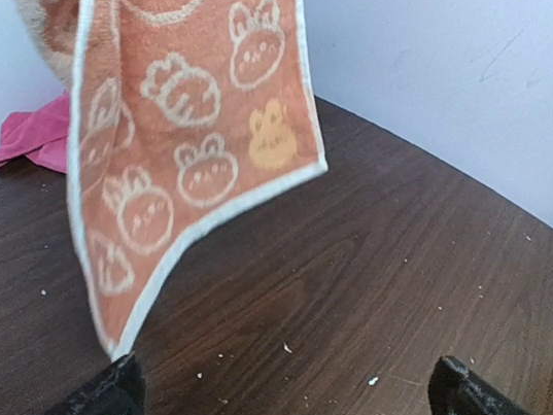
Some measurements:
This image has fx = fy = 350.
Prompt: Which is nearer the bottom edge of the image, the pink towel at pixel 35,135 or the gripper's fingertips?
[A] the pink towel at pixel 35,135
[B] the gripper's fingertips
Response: [B]

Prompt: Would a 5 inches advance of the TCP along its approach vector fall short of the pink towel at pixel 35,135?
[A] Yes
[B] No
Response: [A]

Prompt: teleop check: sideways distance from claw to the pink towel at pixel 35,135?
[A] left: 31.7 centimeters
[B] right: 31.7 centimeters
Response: [A]

